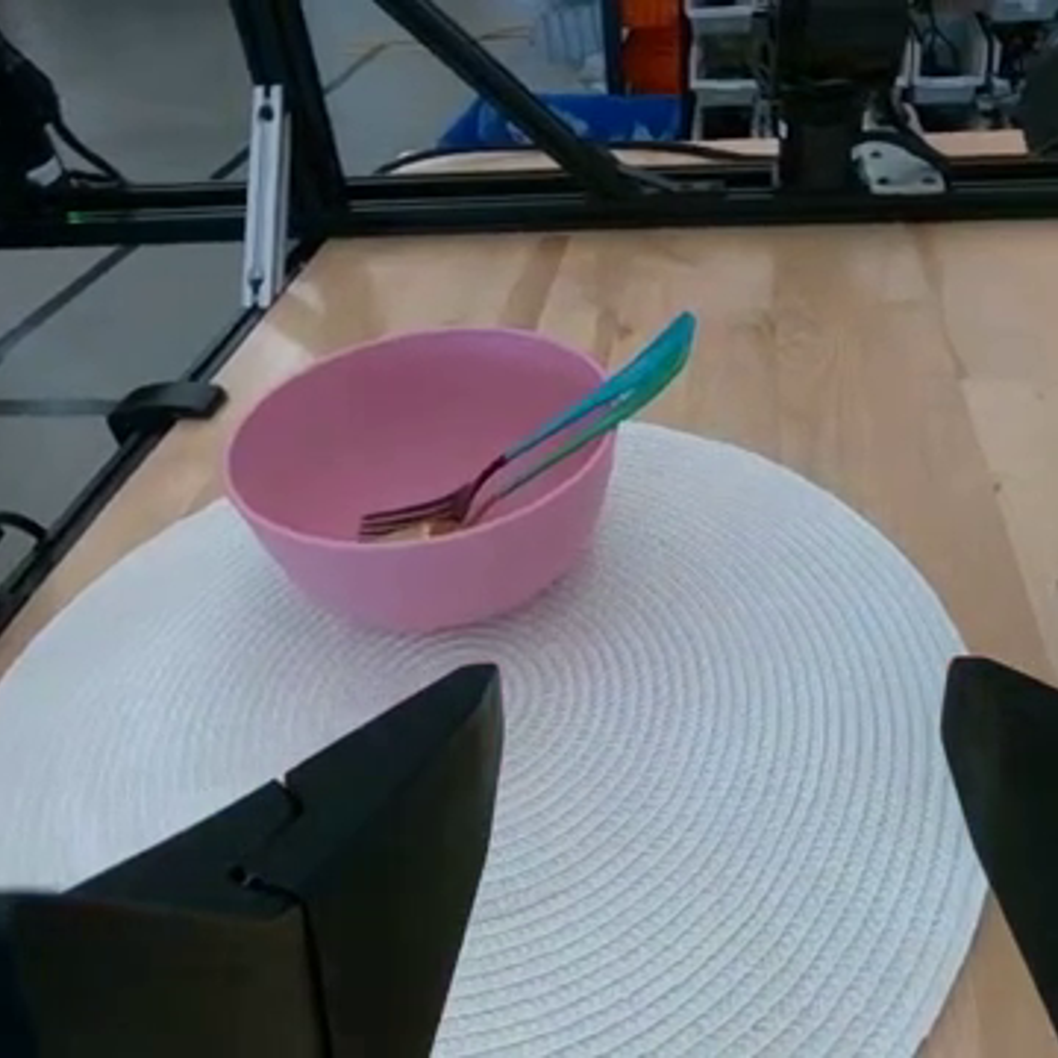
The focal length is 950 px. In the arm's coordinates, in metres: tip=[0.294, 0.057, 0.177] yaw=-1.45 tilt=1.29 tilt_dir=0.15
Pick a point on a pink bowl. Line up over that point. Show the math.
Pink bowl: at (365, 439)
Spot straight below the gripper: below the picture
Error right in the picture ~ -0.132 m
Error up in the picture ~ 0.270 m
Picture right, in the arm's axes = (cos(yaw), sin(yaw)) = (cos(-1.45), sin(-1.45)) = (0.121, -0.993)
Picture up, in the arm's axes = (-sin(yaw), cos(yaw)) = (0.993, 0.121)
Move = error right * picture right + error up * picture up = -0.132 * (0.121, -0.993) + 0.270 * (0.993, 0.121) = (0.252, 0.164) m
Target = tip + move = (0.294, 0.057) + (0.252, 0.164) = (0.546, 0.221) m
Length of the move = sqrt(0.252**2 + 0.164**2) = 0.301 m
Lined up to begin with (within 0.02 m)? 0.301 >= 0.02, so no
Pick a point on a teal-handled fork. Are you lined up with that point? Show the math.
Teal-handled fork: at (618, 398)
Spot straight below the gripper: below the picture
Error right in the picture ~ -0.022 m
Error up in the picture ~ 0.235 m
Picture right, in the arm's axes = (cos(yaw), sin(yaw)) = (cos(-1.45), sin(-1.45)) = (0.121, -0.993)
Picture up, in the arm's axes = (-sin(yaw), cos(yaw)) = (0.993, 0.121)
Move = error right * picture right + error up * picture up = -0.022 * (0.121, -0.993) + 0.235 * (0.993, 0.121) = (0.231, 0.050) m
Target = tip + move = (0.294, 0.057) + (0.231, 0.050) = (0.525, 0.107) m
Length of the move = sqrt(0.231**2 + 0.050**2) = 0.236 m
Lined up (within 0.02 m)? 0.236 >= 0.02, so no
